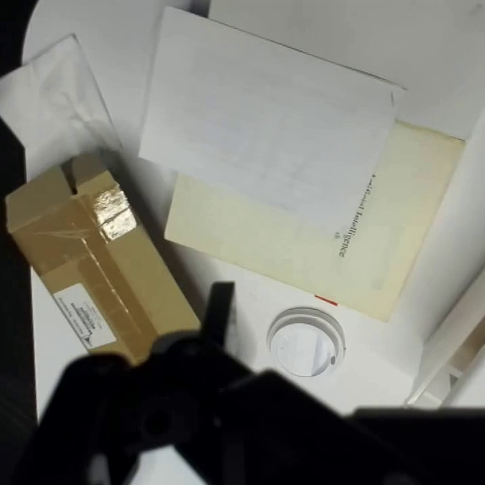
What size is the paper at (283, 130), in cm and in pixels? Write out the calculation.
Real size ≈ 21.0 cm
Edge pixels: (151, 84), (375, 163)
Size in the image = √((375 - 151)² + (163 - 84)²) = 238 px
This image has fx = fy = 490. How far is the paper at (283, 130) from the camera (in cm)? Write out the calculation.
Distance = focal length · real size / size in the image = 490 · 21.0 / 238 = 43.2 cm
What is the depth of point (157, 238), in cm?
53.5
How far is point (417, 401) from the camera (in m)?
0.401
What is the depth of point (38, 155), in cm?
53.5
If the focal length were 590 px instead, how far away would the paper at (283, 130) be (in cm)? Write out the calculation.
Distance = focal length · real size / size in the image = 590 · 21.0 / 238 = 52.1 cm
